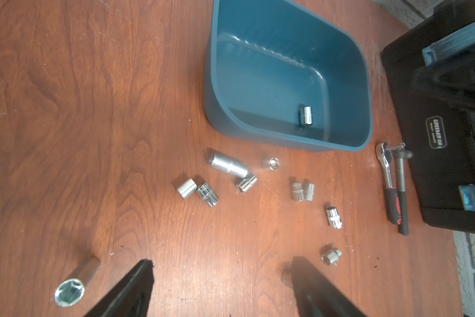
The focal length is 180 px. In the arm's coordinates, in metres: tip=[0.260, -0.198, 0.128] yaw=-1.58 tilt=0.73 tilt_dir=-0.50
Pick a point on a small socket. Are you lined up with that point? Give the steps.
Small socket: at (249, 181)
Going straight down, the gripper lands at: (183, 223)
Offset right in the image ≈ 0.080 m
Offset up in the image ≈ 0.047 m
Image right, in the arm's axes = (cos(yaw), sin(yaw)) = (cos(-1.58), sin(-1.58)) = (-0.009, -1.000)
Image up, in the arm's axes = (-sin(yaw), cos(yaw)) = (1.000, -0.009)
Move = offset right × image right + offset up × image up = 0.080 × (-0.009, -1.000) + 0.047 × (1.000, -0.009) = (0.046, -0.080) m
Goal = tip + move = (0.260, -0.198) + (0.046, -0.080) = (0.306, -0.278) m
Length of the move = √(0.046² + (-0.080)²) = 0.092 m
Lined up (within 0.02 m)? 0.092 ≥ 0.02, so no
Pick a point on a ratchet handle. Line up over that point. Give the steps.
Ratchet handle: at (390, 190)
Going straight down, the gripper lands at: (183, 223)
Offset right in the image ≈ 0.395 m
Offset up in the image ≈ 0.035 m
Image right, in the arm's axes = (cos(yaw), sin(yaw)) = (cos(-1.58), sin(-1.58)) = (-0.009, -1.000)
Image up, in the arm's axes = (-sin(yaw), cos(yaw)) = (1.000, -0.009)
Move = offset right × image right + offset up × image up = 0.395 × (-0.009, -1.000) + 0.035 × (1.000, -0.009) = (0.031, -0.395) m
Goal = tip + move = (0.260, -0.198) + (0.031, -0.395) = (0.291, -0.593) m
Length of the move = √(0.031² + (-0.395)²) = 0.396 m
Lined up already (within 0.02 m)? 0.396 ≥ 0.02, so no
